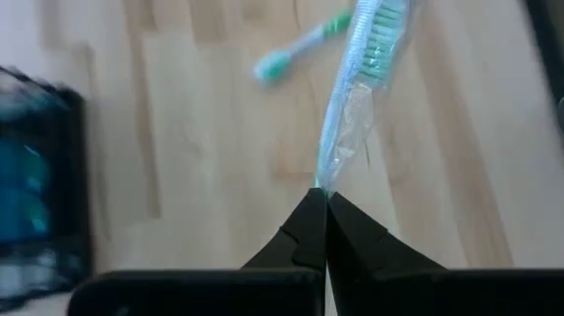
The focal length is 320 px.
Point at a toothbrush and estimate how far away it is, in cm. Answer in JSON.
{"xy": [273, 66], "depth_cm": 31.2}
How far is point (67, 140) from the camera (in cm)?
26.1
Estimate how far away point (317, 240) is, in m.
0.071
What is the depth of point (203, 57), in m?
0.320
